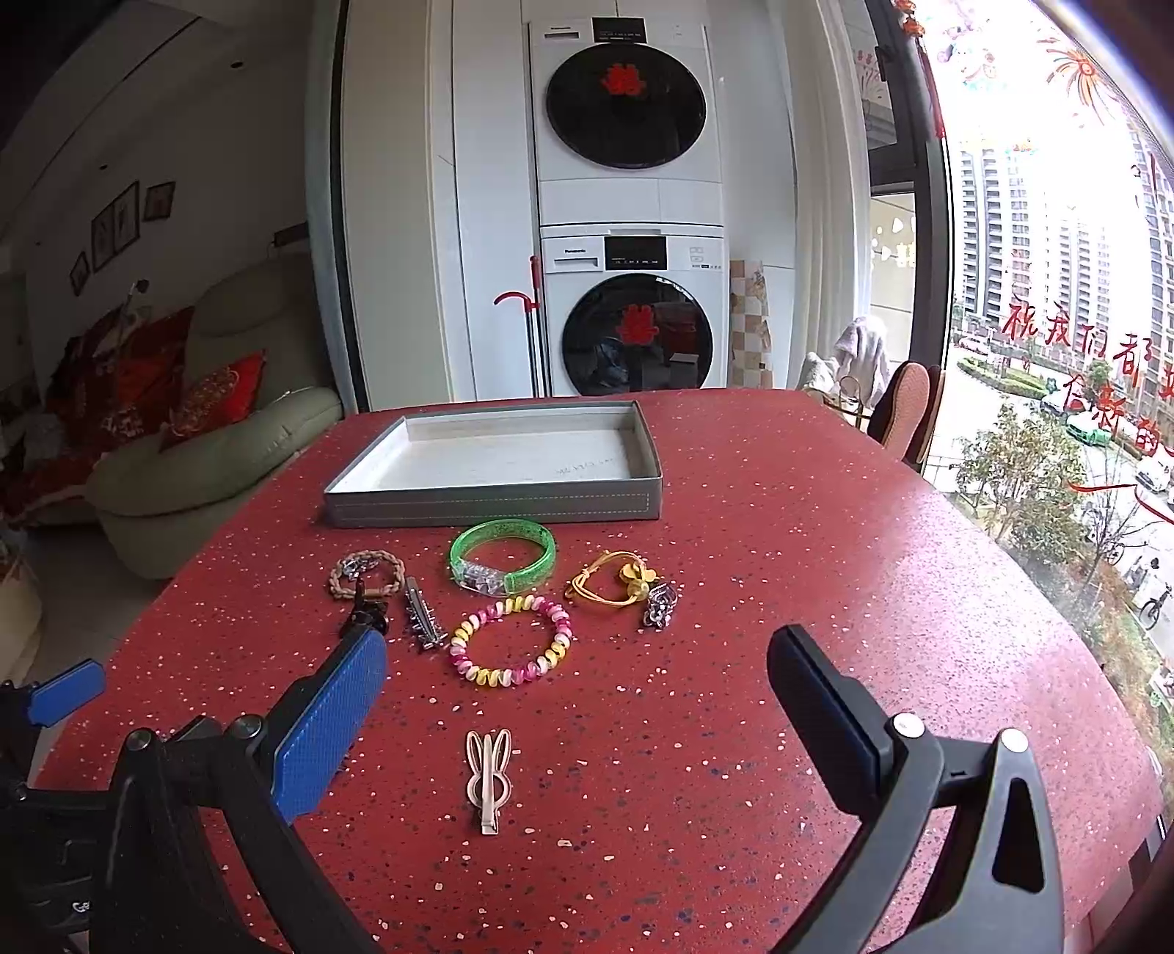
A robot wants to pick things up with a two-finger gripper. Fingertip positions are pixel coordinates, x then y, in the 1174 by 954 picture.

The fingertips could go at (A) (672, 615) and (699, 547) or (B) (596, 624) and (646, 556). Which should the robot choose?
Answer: B

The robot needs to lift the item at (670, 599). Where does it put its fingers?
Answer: [[595, 622], [654, 562]]

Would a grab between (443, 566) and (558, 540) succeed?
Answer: Yes

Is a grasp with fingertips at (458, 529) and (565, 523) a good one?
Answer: No

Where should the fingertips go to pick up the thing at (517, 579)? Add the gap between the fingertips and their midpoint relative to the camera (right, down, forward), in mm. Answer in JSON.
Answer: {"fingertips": [[442, 569], [565, 548]], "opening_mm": 90, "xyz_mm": [-50, 42, 316]}

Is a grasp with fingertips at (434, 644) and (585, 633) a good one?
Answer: No

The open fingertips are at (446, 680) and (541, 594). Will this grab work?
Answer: Yes

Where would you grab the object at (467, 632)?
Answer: [[467, 698], [545, 594]]

